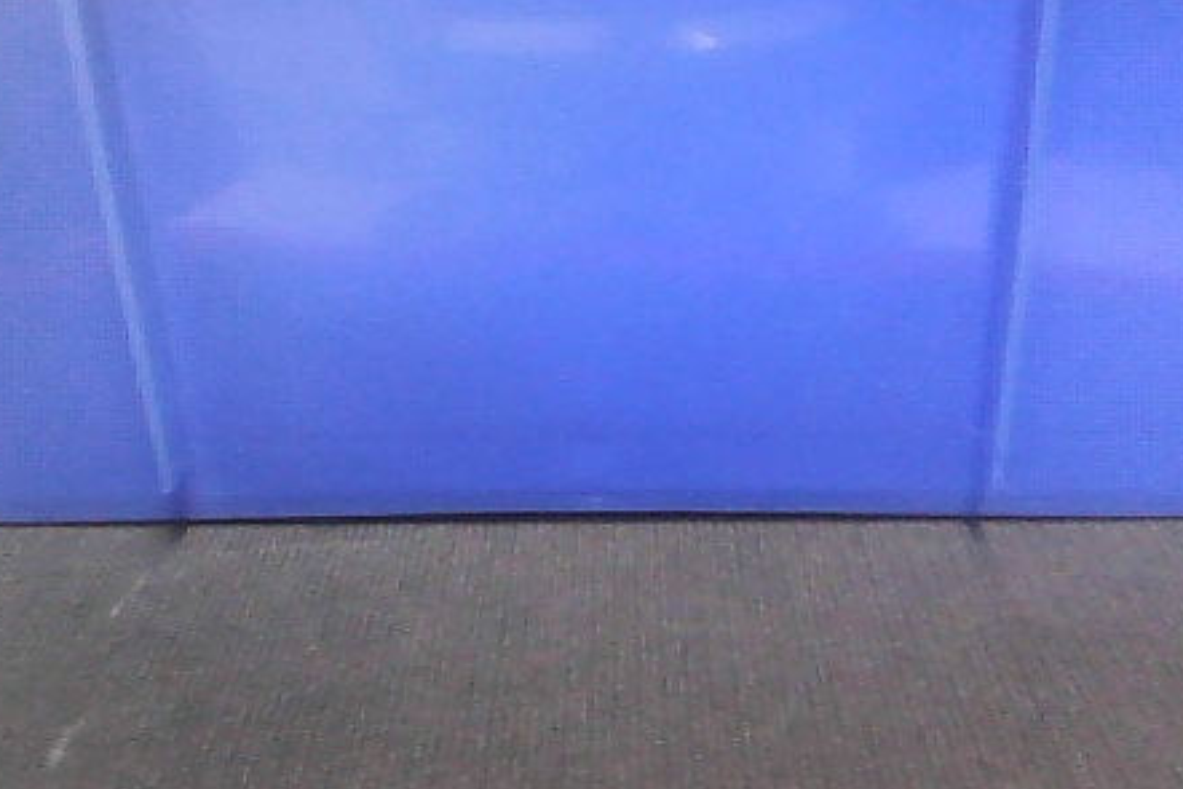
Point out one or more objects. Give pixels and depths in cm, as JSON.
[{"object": "blue plastic bin", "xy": [849, 116], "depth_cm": 27.4}, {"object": "dark conveyor belt", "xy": [1045, 720], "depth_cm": 25.7}]
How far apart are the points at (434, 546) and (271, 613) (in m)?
0.042
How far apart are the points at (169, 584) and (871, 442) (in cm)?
16.7
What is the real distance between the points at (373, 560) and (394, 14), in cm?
13.0
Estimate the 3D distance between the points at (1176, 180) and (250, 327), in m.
0.207
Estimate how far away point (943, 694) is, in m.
0.267
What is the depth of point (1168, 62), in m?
0.273
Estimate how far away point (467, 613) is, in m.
0.293
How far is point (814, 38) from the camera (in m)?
0.269
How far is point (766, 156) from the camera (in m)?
0.277
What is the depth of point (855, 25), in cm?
26.7
